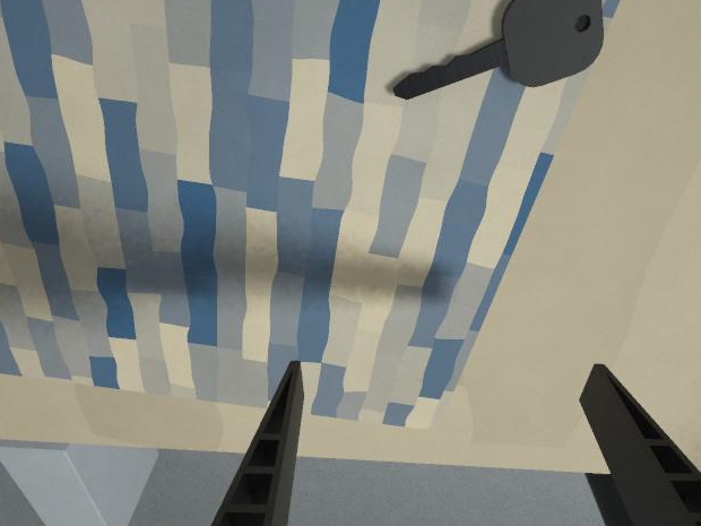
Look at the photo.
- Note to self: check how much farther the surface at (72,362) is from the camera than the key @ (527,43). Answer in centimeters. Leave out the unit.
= 8.5
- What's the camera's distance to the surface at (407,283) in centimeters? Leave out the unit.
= 17.1
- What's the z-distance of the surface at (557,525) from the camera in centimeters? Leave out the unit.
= 204.9
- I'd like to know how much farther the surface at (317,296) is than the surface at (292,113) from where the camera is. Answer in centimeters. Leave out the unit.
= 4.0
